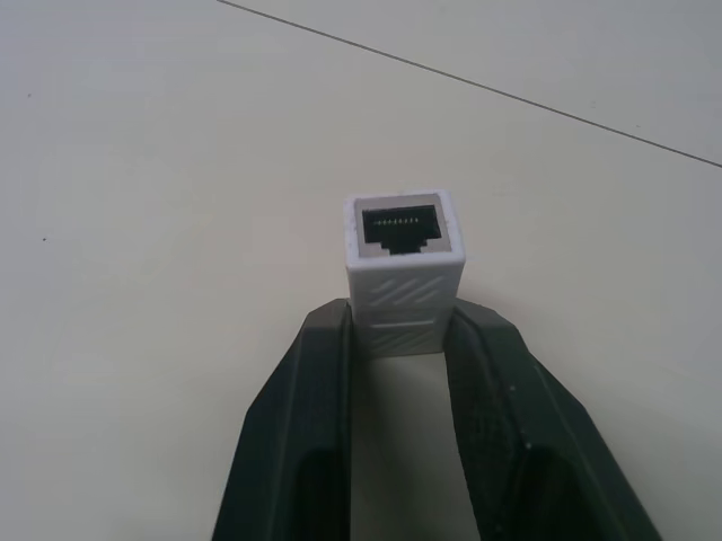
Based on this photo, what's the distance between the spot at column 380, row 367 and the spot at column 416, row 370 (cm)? 0.8 cm
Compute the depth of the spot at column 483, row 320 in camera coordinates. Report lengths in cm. 8.0 cm
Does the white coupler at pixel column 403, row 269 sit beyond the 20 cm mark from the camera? no
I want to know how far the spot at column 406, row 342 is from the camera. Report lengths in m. 0.095 m
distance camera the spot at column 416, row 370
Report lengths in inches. 4.0 in
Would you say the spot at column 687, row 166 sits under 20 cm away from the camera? yes
